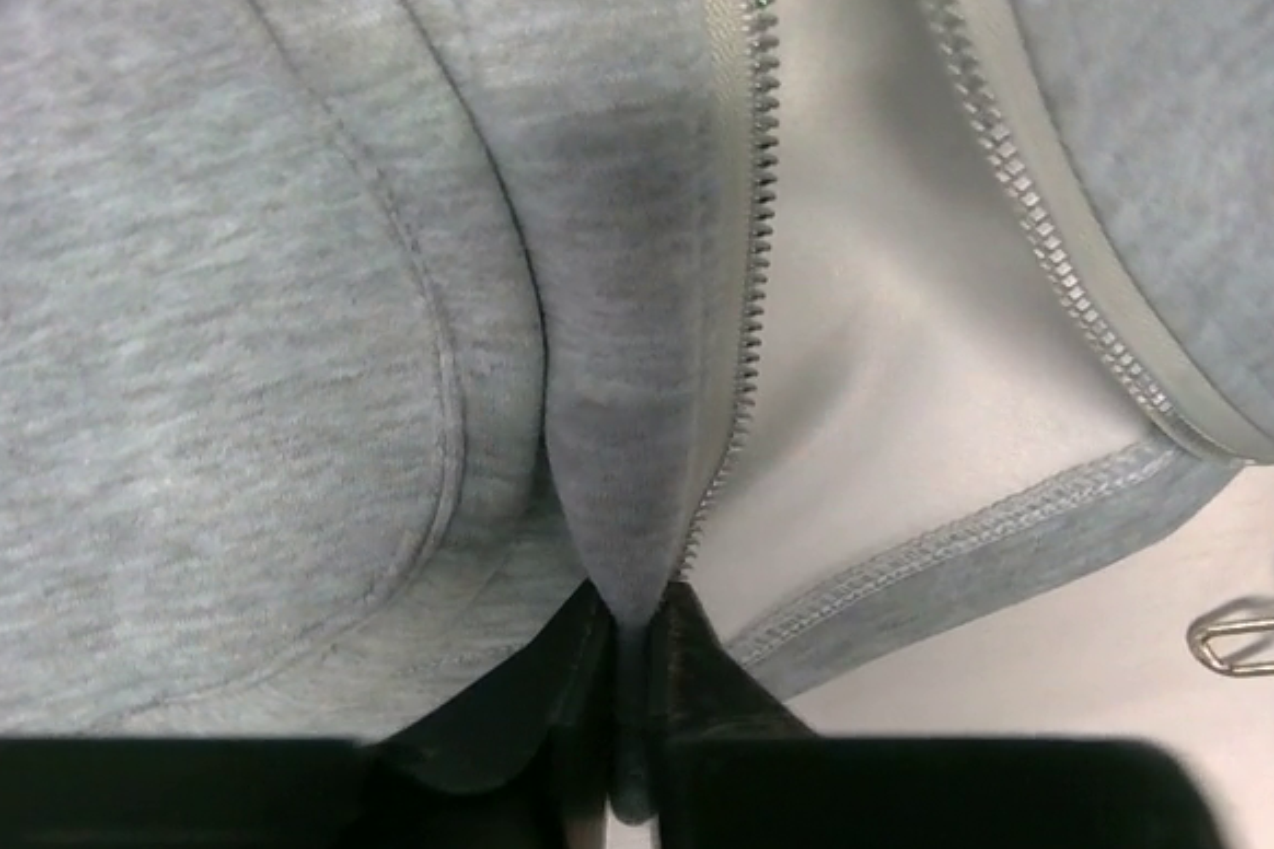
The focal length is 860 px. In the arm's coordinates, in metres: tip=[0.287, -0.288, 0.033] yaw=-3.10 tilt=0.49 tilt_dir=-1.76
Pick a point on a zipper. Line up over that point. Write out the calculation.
Zipper: at (751, 12)
Going straight down, the gripper lands at: (637, 599)
Offset right in the image: about 0.016 m
Offset up in the image: about 0.089 m
Image right, in the arm's axes = (cos(yaw), sin(yaw)) = (cos(-3.10), sin(-3.10)) = (-0.999, -0.042)
Image up, in the arm's axes = (-sin(yaw), cos(yaw)) = (0.042, -0.999)
Move = offset right * image right + offset up * image up = 0.016 * (-0.999, -0.042) + 0.089 * (0.042, -0.999) = (-0.012, -0.090) m
Goal = tip + move = (0.287, -0.288) + (-0.012, -0.090) = (0.275, -0.378) m
Distance to move = sqrt((-0.012)^2 + (-0.090)^2) = 0.091 m
Lined up before moving (within 0.02 m)? 0.091 >= 0.02, so no
